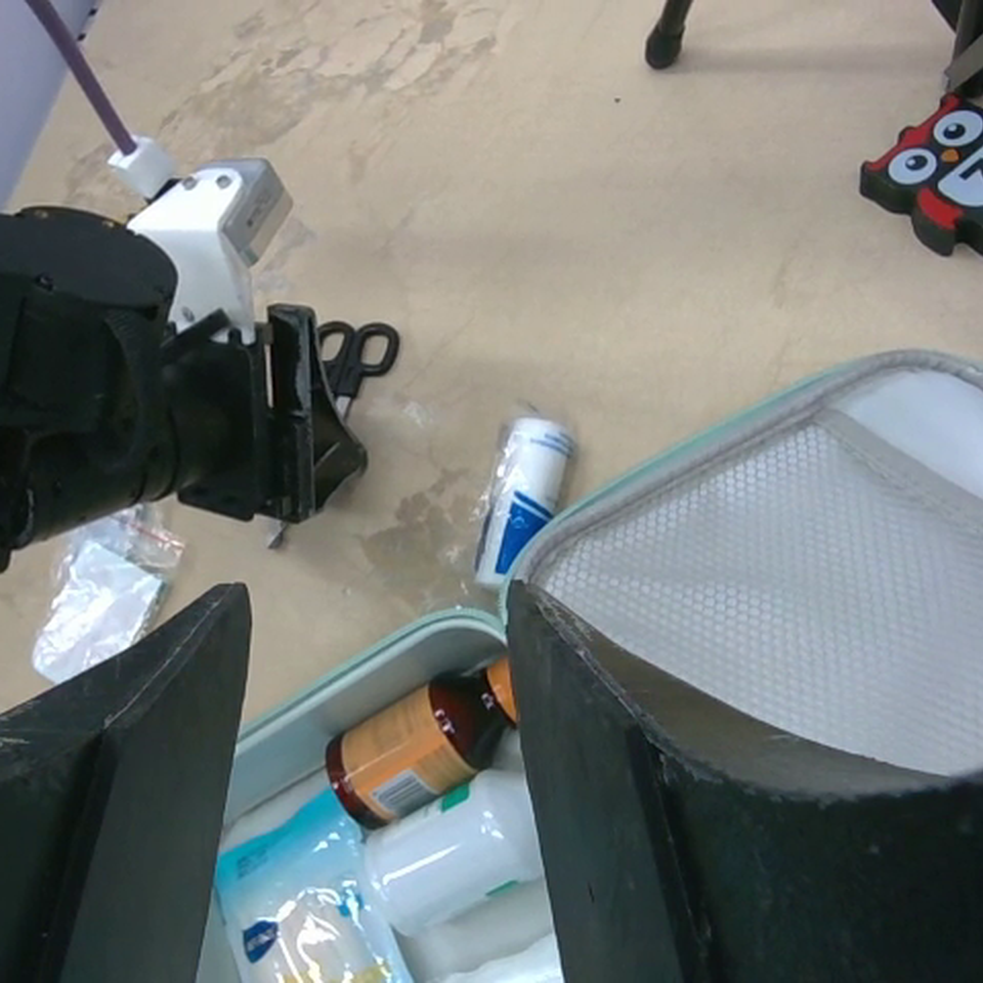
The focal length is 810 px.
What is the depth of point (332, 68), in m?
0.571
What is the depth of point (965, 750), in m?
0.250
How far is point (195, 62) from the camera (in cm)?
65.6
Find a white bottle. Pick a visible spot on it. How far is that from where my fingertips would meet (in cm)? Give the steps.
Where the fingertips would meet: pixel (373, 601), depth ≈ 14.9 cm
White bottle: pixel (467, 848), depth ≈ 31.7 cm
Forward = object depth − fingertip depth = 31.7 − 14.9 = 16.8 cm
Right of the fingertips ≈ 3.6 cm
Down from the fingertips ≈ 11.8 cm
Distance = √(forward² + right² + down²) = √(16.8² + 3.6² + 11.8²) = 20.8 cm
